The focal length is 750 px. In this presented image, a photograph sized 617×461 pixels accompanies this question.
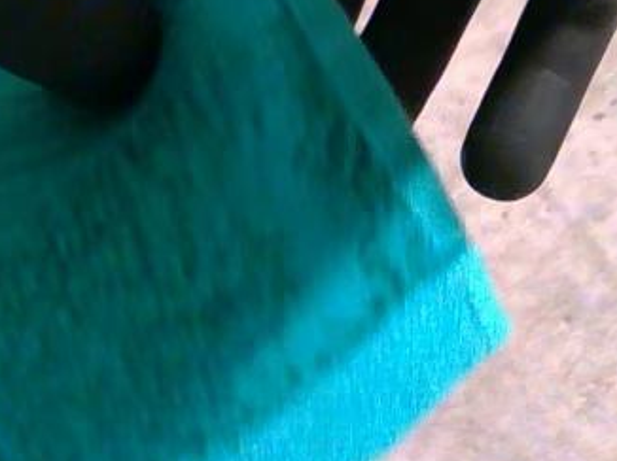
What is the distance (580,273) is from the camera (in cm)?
55.5

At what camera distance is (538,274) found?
22.33 inches

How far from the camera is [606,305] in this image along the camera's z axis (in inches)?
21.91

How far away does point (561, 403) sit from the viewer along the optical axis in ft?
1.956

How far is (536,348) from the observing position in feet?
1.929

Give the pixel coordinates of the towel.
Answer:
(19, 354)

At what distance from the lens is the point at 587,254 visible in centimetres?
54.8
